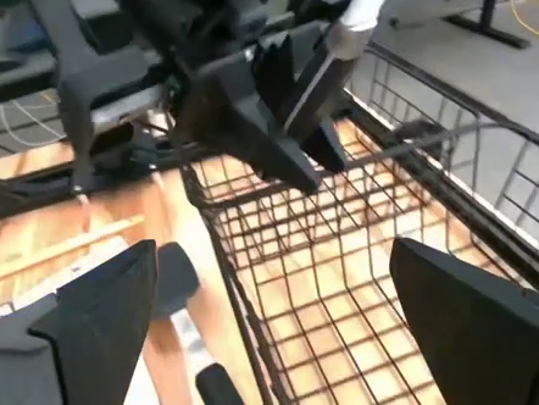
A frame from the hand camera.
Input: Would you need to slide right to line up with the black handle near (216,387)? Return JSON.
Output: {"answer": false}
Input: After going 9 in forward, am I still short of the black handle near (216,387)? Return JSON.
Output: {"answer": false}
